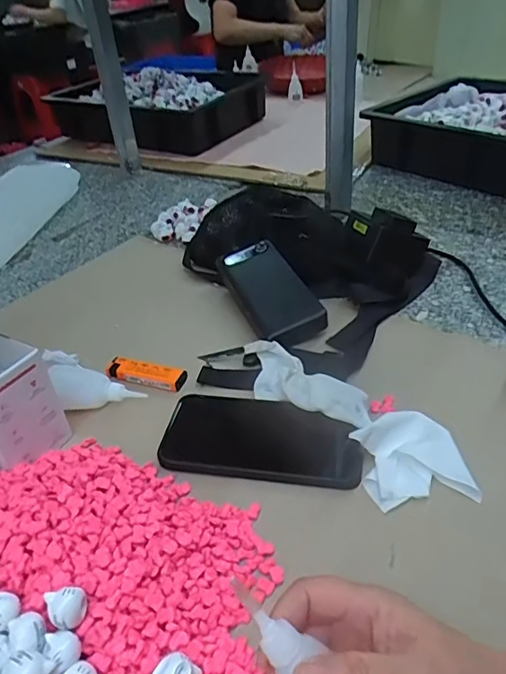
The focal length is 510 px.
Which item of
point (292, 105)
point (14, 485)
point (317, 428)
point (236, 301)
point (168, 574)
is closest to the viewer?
point (168, 574)

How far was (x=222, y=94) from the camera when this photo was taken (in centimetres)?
115.7

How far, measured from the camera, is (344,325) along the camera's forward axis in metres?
0.544

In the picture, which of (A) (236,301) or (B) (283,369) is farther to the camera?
(A) (236,301)

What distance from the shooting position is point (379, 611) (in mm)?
244

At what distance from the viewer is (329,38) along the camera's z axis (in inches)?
25.18

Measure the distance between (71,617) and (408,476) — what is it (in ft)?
0.800

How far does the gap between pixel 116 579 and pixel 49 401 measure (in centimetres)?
16.7

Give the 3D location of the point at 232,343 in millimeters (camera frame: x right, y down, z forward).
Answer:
(-22, 7, 564)

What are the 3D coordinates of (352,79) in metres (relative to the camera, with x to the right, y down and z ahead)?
(0.126, -0.329, 0.651)

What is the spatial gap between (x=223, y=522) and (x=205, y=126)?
34.62 inches

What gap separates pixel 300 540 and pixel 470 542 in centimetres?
13.8

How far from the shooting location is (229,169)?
95.4 cm

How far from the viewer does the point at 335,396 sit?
0.432 metres

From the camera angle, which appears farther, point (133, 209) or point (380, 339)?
point (133, 209)

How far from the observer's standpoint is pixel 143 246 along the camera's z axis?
2.475 ft

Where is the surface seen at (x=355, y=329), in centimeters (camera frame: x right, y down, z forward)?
(10.8, -0.8, 53.8)

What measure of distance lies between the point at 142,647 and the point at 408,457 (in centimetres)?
22.4

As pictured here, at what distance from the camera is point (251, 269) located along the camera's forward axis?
587mm

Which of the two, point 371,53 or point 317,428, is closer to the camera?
point 317,428

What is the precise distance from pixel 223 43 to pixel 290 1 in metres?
0.313

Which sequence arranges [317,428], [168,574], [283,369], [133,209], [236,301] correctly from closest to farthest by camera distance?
[168,574] → [317,428] → [283,369] → [236,301] → [133,209]

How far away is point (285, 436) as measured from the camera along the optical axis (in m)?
0.432
